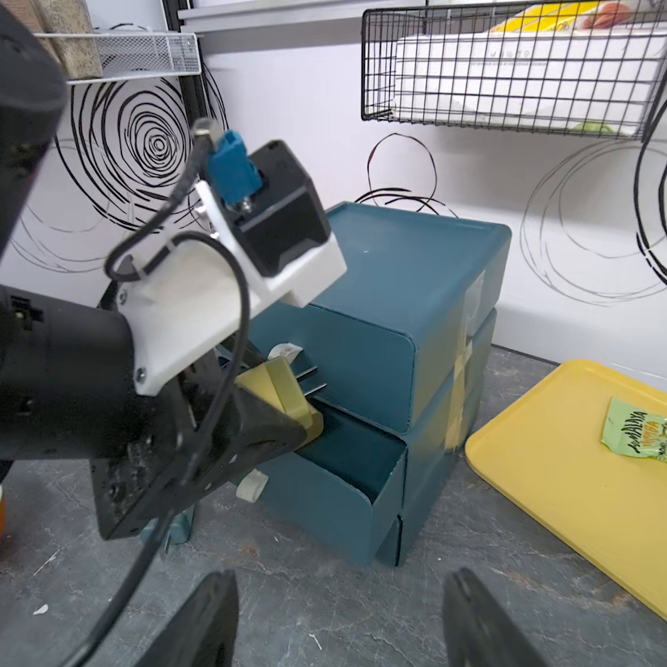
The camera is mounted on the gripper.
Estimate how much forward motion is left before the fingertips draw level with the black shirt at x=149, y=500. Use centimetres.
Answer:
No black shirt visible.
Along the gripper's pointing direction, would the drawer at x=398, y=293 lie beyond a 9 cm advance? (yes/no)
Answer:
Yes.
